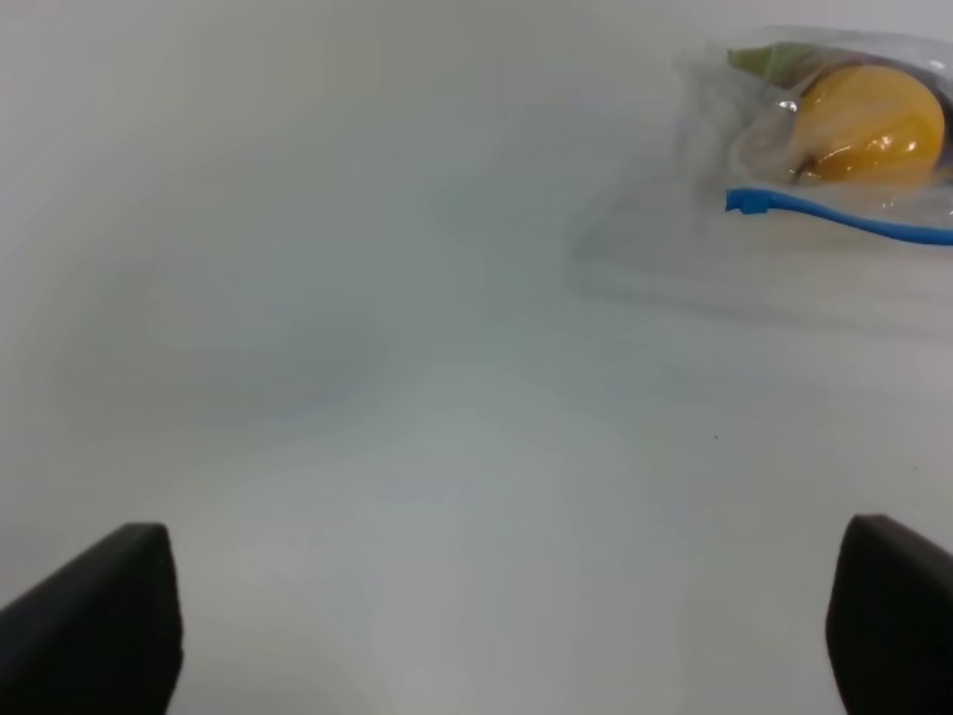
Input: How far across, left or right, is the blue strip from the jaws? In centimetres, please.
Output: Right by 13.8 cm.
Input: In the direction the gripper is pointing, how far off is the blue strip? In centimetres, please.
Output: About 37.5 cm.
